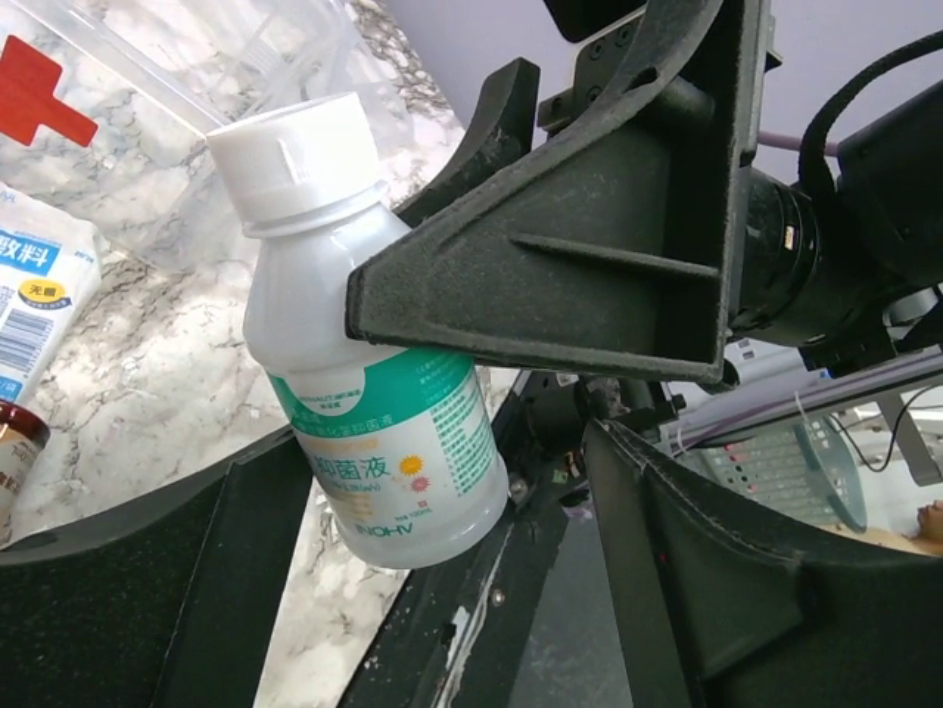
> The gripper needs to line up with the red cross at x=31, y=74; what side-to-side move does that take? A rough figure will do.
Left by 17 cm.
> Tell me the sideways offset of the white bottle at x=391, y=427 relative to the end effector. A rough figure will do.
Left by 1 cm.
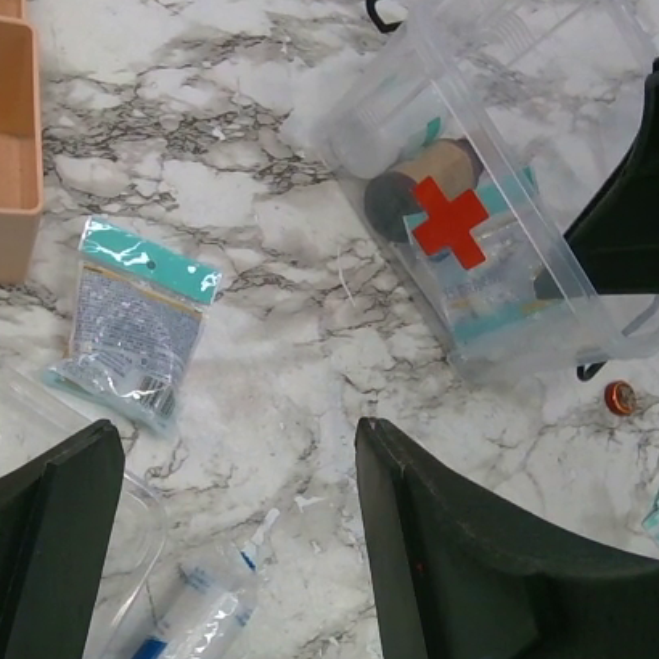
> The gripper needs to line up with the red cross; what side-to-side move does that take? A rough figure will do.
Right by 11 cm.
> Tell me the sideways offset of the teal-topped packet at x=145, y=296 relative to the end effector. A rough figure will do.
Left by 5 cm.
